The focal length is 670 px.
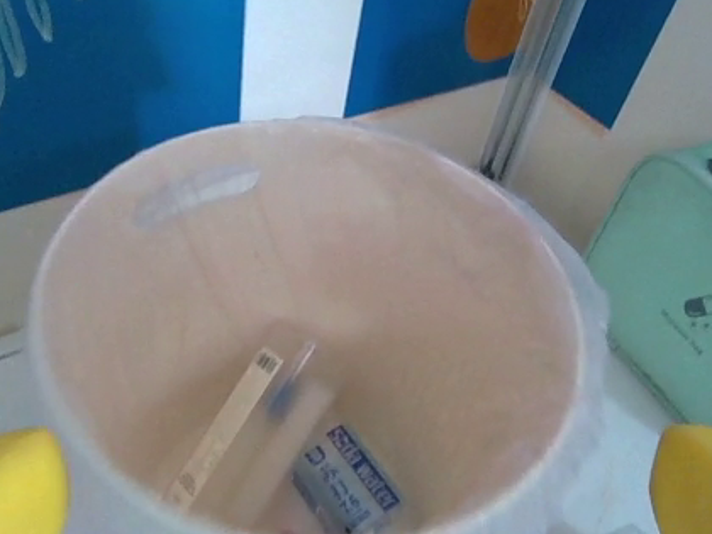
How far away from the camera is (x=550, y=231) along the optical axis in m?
0.374

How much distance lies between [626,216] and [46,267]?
1.728 ft

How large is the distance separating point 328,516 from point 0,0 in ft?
1.401

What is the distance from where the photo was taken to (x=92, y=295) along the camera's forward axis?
0.347 metres

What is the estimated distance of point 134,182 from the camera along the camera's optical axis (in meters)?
0.365

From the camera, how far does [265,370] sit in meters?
0.502

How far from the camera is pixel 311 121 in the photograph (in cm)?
41.1

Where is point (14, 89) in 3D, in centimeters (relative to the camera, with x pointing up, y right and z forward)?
(13.2, -25.3, 47.9)

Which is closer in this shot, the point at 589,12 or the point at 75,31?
the point at 75,31

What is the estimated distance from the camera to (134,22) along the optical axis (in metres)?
0.497

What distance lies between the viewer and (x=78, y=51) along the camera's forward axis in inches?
19.19

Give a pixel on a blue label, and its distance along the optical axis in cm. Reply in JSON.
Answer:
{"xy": [346, 478], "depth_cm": 50.8}

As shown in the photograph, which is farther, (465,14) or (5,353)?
(465,14)

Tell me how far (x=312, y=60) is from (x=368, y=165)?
0.247 m

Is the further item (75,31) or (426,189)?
(75,31)

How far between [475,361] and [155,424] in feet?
0.760

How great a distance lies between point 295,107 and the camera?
657 mm

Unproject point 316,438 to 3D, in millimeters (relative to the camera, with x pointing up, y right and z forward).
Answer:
(-133, -31, 533)
